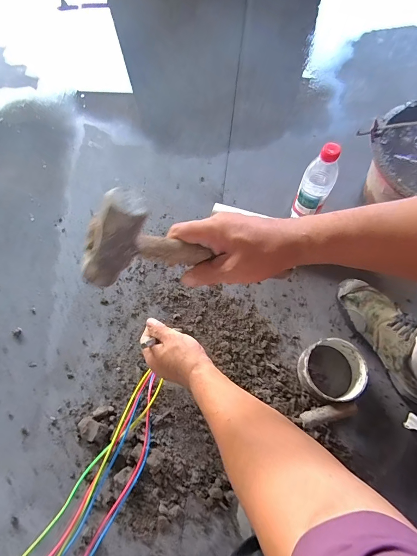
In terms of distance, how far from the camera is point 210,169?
83.1cm

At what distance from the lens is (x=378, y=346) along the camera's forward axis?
23.94 inches

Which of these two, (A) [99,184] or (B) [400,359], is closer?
(B) [400,359]

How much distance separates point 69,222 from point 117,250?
22.72 inches

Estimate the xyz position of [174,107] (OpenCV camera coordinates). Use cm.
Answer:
(-10.3, -51.4, 92.6)

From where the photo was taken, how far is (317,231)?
0.994 feet

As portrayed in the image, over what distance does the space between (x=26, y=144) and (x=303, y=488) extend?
102.5 cm

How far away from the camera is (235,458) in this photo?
308mm

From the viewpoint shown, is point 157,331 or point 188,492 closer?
point 157,331

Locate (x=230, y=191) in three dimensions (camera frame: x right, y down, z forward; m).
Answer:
(0.057, -0.226, 0.810)

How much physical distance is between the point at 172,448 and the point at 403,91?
44.66 inches

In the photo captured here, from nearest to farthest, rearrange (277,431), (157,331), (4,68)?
(277,431) → (157,331) → (4,68)

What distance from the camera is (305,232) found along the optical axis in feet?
1.009

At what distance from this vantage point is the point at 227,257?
323 millimetres

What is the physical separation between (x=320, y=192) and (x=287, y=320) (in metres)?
0.277

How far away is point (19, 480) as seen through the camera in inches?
23.12

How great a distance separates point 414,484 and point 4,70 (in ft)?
4.585

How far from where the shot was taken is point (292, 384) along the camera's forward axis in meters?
0.629

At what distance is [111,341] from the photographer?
67.3cm

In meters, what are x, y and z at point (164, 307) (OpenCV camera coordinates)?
(-0.099, 0.065, 0.696)

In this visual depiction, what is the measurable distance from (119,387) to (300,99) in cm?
93.6

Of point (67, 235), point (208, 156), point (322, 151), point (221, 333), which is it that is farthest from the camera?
point (208, 156)

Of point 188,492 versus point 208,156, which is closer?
point 188,492
